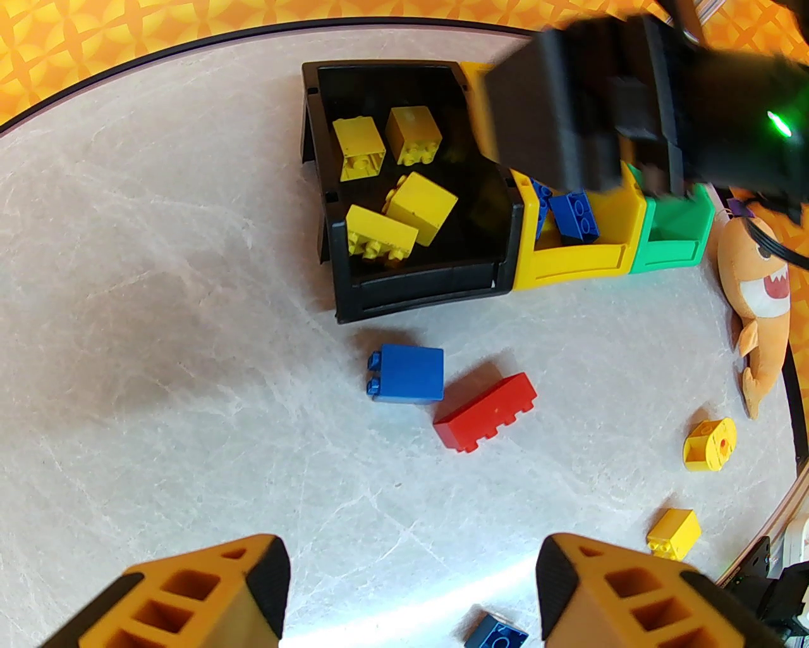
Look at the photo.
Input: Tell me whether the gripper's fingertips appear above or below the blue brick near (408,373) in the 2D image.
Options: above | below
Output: below
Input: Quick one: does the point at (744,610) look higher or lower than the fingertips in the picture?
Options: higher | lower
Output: lower
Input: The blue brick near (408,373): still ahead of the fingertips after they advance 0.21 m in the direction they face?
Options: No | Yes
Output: No
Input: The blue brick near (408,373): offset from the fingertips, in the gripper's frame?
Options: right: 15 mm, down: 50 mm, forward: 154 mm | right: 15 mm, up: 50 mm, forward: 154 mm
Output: right: 15 mm, down: 50 mm, forward: 154 mm
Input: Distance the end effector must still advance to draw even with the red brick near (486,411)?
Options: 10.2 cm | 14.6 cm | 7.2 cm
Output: 14.6 cm
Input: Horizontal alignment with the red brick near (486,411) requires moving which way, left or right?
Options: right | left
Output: right
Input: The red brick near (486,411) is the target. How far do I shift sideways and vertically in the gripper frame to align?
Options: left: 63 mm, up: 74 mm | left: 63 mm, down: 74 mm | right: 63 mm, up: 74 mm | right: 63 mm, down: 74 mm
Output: right: 63 mm, down: 74 mm
